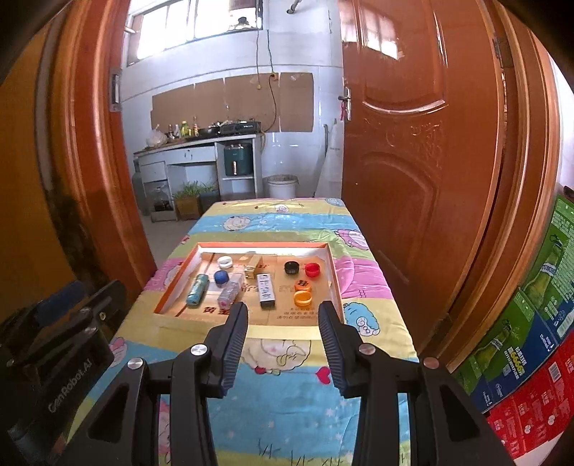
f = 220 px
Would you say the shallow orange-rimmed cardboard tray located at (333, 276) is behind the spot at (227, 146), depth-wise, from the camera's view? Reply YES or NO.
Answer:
NO
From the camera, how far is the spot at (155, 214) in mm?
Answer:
1974 mm
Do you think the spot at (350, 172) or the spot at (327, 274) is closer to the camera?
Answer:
The spot at (327, 274)
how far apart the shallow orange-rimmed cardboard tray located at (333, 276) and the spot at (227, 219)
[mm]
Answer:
422 mm
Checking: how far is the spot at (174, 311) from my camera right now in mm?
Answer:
333 mm
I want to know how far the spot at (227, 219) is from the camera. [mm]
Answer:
681 mm
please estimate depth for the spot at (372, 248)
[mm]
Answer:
971 mm
